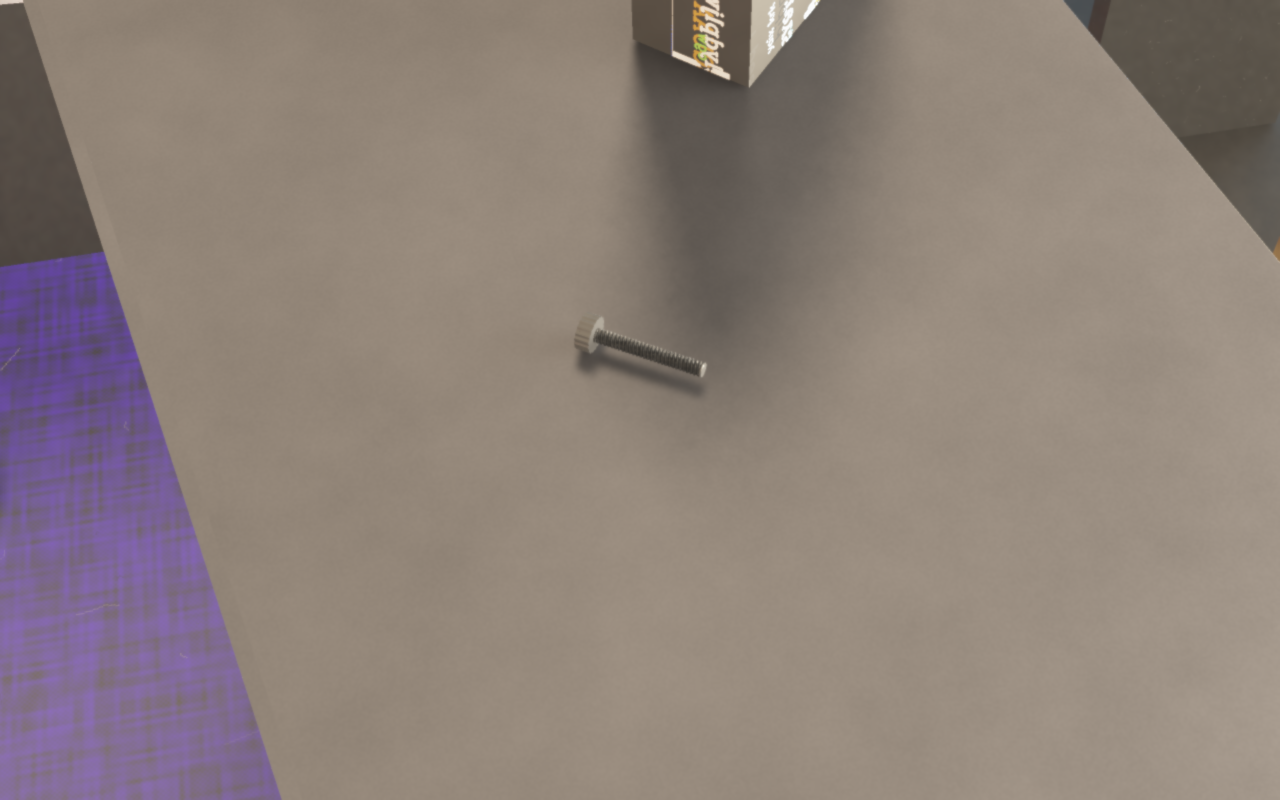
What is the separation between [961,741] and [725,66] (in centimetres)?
20.5

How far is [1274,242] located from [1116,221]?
1.865 m

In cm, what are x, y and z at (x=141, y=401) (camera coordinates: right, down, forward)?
(-29.1, 0.1, 104.9)

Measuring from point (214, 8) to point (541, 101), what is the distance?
10.5 centimetres

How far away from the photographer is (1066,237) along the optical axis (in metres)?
0.466

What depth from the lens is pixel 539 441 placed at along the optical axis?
17.03 inches

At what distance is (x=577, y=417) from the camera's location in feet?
1.432

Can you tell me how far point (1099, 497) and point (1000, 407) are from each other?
0.108ft

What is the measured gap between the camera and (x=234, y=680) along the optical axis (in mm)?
942

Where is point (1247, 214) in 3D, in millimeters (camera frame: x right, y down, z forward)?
(755, -231, 2236)

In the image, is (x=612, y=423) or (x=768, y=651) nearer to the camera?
(x=768, y=651)

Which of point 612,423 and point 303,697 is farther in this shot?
point 612,423

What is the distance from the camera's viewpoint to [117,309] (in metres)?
1.090

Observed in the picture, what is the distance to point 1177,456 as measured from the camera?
1.397 ft

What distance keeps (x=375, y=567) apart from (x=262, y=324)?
79mm

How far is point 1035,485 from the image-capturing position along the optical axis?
1.385ft

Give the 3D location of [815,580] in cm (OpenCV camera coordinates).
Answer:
(4.0, 4.1, 40.9)

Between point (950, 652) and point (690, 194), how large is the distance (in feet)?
0.483

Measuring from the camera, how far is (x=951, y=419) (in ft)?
1.422

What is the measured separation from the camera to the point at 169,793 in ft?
2.974
